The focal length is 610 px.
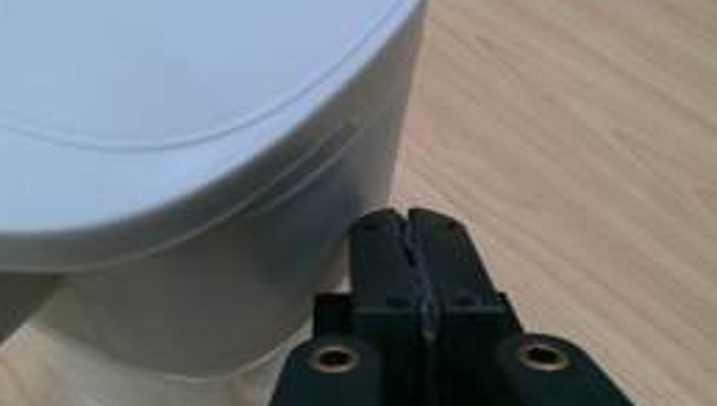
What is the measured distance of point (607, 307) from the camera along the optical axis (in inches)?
7.57

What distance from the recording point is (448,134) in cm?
23.9

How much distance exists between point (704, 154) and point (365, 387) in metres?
0.232

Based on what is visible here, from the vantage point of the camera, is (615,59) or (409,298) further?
(615,59)

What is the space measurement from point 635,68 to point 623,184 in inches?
3.17

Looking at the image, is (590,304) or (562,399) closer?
(562,399)

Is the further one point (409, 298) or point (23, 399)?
point (23, 399)

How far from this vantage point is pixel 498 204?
21.7 centimetres

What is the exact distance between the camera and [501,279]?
19.6 cm

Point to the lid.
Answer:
[98,37]

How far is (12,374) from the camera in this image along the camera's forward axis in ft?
0.521

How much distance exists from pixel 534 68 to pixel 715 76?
87 mm

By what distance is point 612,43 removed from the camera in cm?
29.3

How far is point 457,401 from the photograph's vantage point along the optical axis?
77mm

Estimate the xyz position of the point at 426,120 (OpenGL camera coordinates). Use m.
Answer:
(0.027, 0.033, -0.242)

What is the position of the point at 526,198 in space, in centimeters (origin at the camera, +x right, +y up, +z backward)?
(6.1, 0.1, -22.0)

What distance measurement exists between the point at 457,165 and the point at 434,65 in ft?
0.201

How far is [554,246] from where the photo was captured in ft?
0.678
